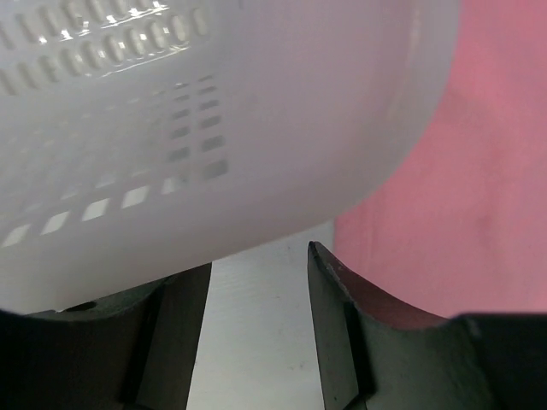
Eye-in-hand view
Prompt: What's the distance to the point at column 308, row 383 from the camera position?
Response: It's roughly 25.6 centimeters from the lens.

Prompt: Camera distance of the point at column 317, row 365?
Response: The depth is 24.8 centimeters.

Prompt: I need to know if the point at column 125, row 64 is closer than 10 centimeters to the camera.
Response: No.

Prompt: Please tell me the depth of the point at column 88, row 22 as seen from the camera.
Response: Maybe 13.6 centimeters.

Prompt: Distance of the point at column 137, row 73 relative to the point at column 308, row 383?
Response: About 24.0 centimeters, straight-line.

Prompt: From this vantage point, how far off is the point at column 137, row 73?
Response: It's about 14.6 centimeters away.

